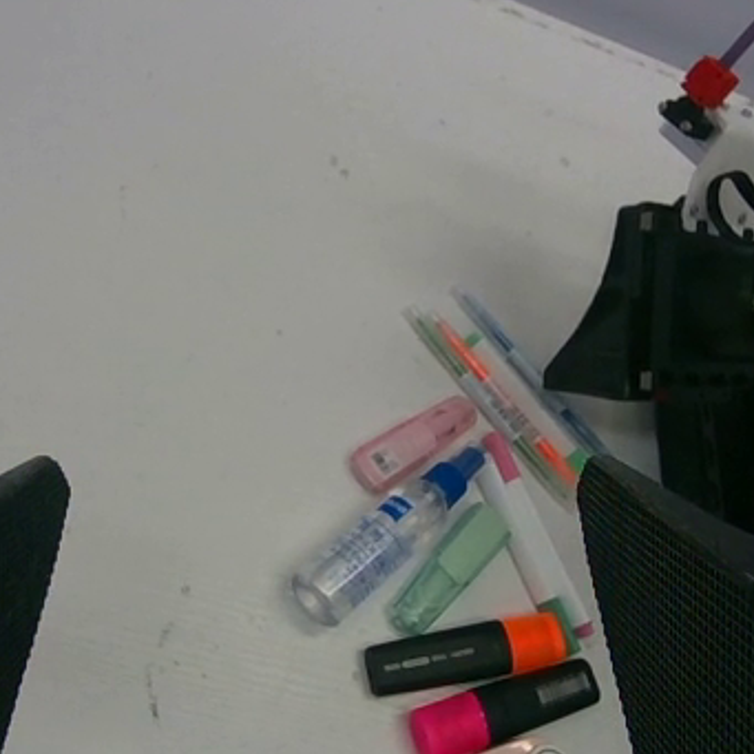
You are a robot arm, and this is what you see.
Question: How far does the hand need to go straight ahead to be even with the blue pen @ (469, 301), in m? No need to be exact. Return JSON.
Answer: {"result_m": 0.32}

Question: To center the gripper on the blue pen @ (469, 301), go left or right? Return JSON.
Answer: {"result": "right"}

